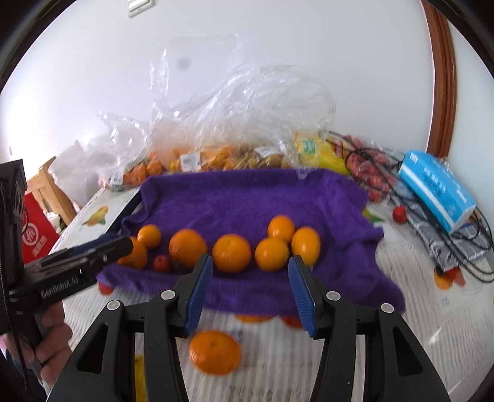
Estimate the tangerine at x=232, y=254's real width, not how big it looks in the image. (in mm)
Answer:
40 mm
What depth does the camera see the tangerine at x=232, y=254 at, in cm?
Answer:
18 cm
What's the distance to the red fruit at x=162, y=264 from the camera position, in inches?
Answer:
7 in
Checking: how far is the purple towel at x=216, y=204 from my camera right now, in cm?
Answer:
30 cm
